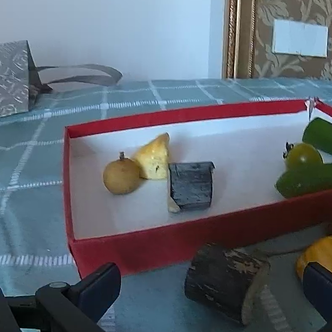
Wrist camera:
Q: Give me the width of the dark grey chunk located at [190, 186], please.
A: ~3.1 centimeters
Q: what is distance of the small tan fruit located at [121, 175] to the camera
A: ~24.2 centimeters
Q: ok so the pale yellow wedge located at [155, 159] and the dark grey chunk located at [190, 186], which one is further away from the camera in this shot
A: The pale yellow wedge
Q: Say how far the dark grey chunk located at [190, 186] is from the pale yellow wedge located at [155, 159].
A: ~6.0 centimeters
